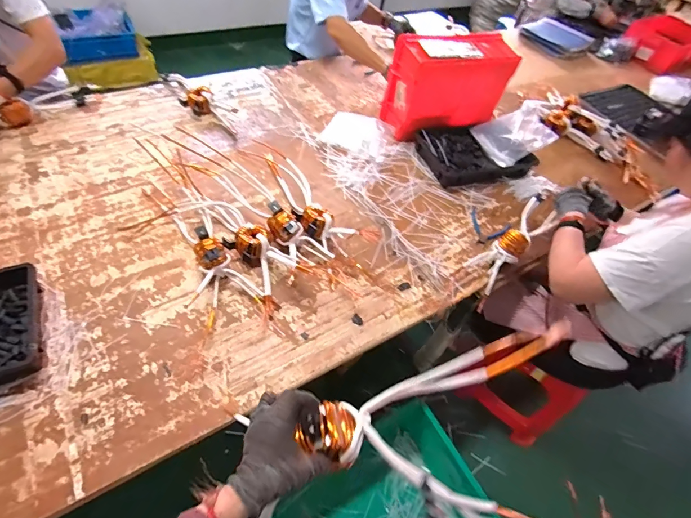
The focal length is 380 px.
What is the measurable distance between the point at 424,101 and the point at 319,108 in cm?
38.7

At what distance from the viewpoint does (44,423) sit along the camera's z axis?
67.9 cm

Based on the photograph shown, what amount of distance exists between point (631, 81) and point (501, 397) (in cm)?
157.3

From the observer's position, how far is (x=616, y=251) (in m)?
0.849

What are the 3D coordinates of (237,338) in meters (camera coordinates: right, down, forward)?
(-0.236, 0.173, 0.828)

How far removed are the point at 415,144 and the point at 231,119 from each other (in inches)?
24.94

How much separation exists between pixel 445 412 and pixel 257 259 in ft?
3.382

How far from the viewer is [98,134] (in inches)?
46.28

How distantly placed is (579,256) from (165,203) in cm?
105.6

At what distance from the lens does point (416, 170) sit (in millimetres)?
1230

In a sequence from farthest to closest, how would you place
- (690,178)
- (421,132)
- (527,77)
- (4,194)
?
(527,77)
(421,132)
(4,194)
(690,178)

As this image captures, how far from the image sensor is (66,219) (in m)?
0.965

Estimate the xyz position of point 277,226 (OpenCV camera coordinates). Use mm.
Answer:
(-169, -81, 939)

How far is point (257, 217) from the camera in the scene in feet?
3.374

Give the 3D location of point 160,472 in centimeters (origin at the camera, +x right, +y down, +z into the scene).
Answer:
(-39.1, 45.1, 80.1)

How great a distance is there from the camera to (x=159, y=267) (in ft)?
2.988

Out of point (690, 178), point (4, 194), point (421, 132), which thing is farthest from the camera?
point (421, 132)

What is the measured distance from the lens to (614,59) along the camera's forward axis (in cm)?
193.2

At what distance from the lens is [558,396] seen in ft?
3.847

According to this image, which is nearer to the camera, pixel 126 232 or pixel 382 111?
pixel 126 232

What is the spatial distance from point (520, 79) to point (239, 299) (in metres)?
1.768

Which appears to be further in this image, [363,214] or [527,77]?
[527,77]
